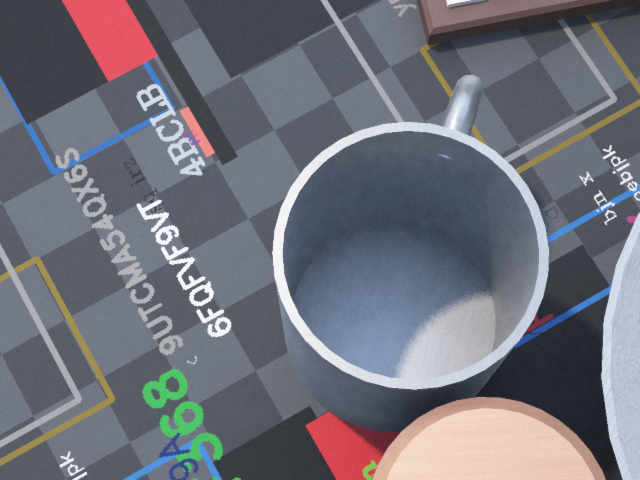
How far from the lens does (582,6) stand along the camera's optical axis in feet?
1.728

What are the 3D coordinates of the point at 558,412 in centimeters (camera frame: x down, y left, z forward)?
(6.6, -9.2, 49.5)

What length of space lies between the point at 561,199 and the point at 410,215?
2.55 inches

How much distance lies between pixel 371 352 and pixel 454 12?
0.468 feet

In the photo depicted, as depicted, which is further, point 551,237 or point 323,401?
point 551,237

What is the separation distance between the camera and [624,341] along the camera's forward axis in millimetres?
469

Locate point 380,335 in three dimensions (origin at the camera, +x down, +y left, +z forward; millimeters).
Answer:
(37, -23, 499)

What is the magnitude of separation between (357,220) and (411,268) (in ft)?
0.096

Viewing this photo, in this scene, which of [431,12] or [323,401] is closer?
[323,401]

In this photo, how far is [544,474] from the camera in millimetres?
380

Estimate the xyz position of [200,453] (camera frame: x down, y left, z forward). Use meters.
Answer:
(0.081, 0.046, 0.491)

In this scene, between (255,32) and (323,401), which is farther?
(255,32)

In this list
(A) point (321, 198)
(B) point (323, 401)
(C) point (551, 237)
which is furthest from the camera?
(C) point (551, 237)

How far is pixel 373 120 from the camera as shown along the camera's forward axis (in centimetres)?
52.6

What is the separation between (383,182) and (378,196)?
0.017 meters

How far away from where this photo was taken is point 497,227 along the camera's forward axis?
44.9cm

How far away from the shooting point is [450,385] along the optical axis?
0.391m

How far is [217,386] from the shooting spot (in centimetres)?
49.8

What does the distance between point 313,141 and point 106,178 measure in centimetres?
8.5

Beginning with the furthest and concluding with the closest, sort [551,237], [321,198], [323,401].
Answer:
[551,237] → [323,401] → [321,198]

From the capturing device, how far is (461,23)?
1.714ft

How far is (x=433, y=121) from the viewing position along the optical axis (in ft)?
1.726

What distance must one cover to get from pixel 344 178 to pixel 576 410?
0.137 meters
